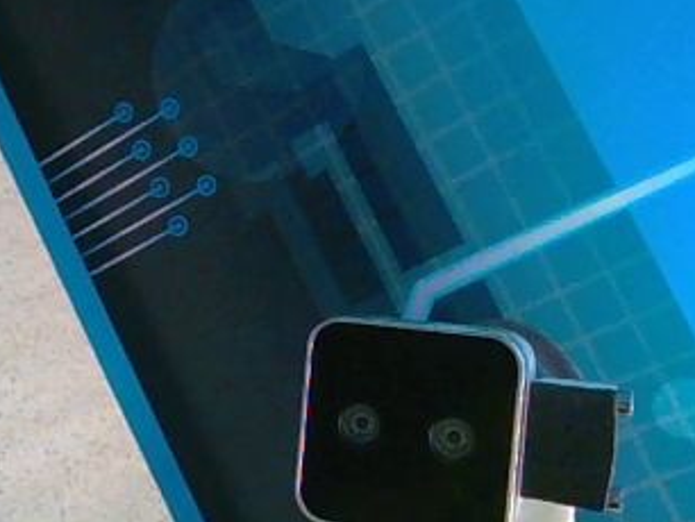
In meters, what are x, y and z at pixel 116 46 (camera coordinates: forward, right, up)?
(0.748, -0.200, 0.187)

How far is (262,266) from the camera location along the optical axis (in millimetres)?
732

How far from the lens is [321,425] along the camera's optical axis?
0.593 ft

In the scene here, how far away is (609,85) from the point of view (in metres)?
0.663

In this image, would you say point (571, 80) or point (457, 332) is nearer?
point (457, 332)

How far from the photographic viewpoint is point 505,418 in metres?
0.171

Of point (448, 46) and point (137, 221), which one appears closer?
point (448, 46)

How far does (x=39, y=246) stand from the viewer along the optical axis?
694 millimetres

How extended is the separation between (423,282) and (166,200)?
0.226m

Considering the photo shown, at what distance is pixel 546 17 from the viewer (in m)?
0.669

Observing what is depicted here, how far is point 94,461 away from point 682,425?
16.65 inches

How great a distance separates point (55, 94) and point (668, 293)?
1.717ft

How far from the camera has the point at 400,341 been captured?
178mm

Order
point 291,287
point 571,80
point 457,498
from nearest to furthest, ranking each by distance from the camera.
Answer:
point 457,498, point 571,80, point 291,287

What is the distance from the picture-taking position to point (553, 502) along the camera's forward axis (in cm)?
17.3

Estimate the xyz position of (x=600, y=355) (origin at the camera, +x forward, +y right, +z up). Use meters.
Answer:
(0.679, 0.180, -0.069)

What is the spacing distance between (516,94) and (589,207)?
98 millimetres

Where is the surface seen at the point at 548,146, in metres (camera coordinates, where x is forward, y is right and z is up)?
(0.675, 0.143, 0.083)

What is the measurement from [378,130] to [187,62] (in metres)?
0.173

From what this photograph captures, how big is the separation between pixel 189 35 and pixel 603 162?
0.339 meters

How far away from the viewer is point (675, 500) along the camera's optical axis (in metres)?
0.675

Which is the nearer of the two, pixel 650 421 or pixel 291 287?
pixel 650 421

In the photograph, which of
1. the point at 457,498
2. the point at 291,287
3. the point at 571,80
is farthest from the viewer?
the point at 291,287
